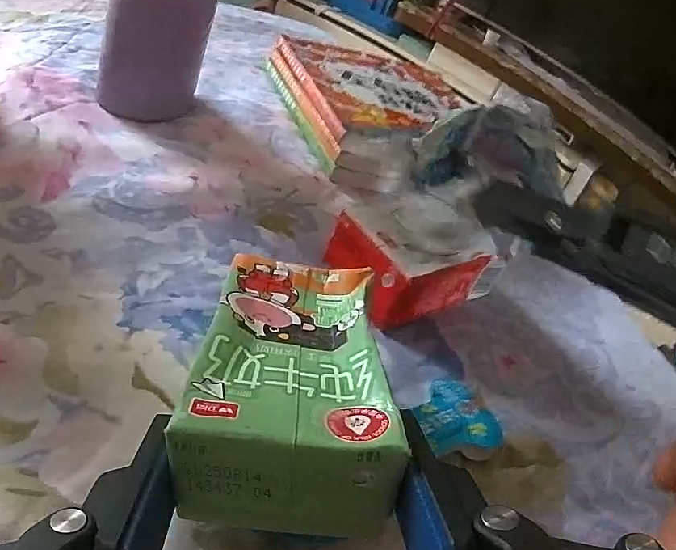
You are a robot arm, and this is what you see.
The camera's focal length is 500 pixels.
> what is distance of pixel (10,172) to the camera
Close to 184 millimetres.
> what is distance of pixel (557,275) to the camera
Close to 297 millimetres.
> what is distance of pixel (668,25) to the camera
Close to 1020 millimetres.
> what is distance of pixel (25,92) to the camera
Close to 232 millimetres.
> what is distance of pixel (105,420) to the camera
Close to 126 millimetres.
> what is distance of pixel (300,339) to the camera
Close to 123 millimetres.
